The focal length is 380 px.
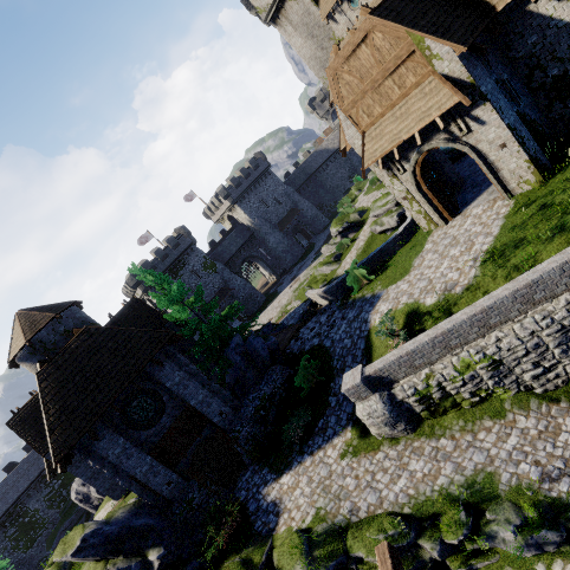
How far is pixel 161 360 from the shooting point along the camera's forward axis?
732 inches

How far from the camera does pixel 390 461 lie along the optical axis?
13.9 metres

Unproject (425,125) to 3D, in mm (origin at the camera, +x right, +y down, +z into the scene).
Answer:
(5875, -6600, 15709)

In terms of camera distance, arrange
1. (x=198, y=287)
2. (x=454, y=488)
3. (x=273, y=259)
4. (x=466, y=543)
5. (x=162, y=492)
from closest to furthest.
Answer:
(x=466, y=543) < (x=454, y=488) < (x=162, y=492) < (x=198, y=287) < (x=273, y=259)

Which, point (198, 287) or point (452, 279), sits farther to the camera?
point (198, 287)

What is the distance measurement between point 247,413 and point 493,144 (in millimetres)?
16632

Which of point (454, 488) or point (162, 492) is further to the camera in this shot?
point (162, 492)

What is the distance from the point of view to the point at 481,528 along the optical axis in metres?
10.5

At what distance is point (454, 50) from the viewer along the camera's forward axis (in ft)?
42.8

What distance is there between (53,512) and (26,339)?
35.1m

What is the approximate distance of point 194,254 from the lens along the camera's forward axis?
194 ft

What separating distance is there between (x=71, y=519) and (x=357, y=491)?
1785 inches

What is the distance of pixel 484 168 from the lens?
15165mm

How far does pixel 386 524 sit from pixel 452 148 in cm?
2209

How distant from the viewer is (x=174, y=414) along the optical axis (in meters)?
18.6

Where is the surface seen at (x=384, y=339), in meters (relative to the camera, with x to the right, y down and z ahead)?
(4.46, 2.47, 16.44)

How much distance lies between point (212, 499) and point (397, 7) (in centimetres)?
2232

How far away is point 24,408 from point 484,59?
33.4 metres

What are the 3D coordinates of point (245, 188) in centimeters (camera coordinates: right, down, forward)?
(-642, -1588, 6423)

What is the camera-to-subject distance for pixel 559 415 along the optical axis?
11.5 metres

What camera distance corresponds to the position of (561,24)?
43.1ft

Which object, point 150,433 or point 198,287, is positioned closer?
point 150,433

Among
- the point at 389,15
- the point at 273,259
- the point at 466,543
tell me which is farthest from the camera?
the point at 273,259
